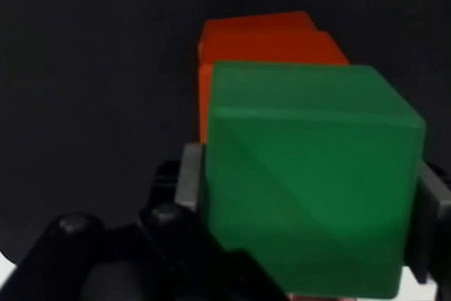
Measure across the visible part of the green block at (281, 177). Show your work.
Physical size ≈ 5.1 cm
Opposite edges: (205, 173), (417, 185)
Apparent size = √((417 - 205)² + (185 - 173)²) = 212 px
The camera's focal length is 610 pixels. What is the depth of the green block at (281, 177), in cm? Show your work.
Depth = focal length · physical size / apparent size = 610 · 5.1 / 212 = 14.7 cm
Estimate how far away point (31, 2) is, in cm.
31.0
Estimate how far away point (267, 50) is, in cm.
23.5
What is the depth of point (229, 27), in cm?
28.3
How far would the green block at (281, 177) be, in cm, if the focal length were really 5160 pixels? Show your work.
Depth = focal length · physical size / apparent size = 5160 · 5.1 / 212 = 124.1 cm
